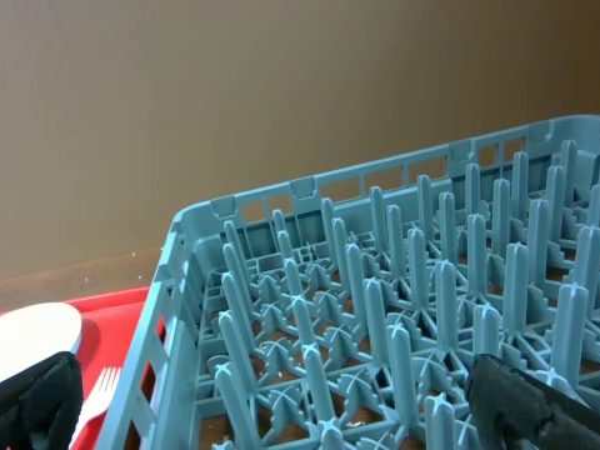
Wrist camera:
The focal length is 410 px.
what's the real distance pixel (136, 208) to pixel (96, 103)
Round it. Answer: Approximately 16 centimeters.
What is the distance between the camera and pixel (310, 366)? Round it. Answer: Approximately 24 centimeters.
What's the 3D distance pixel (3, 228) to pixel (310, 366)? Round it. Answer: Approximately 59 centimeters.
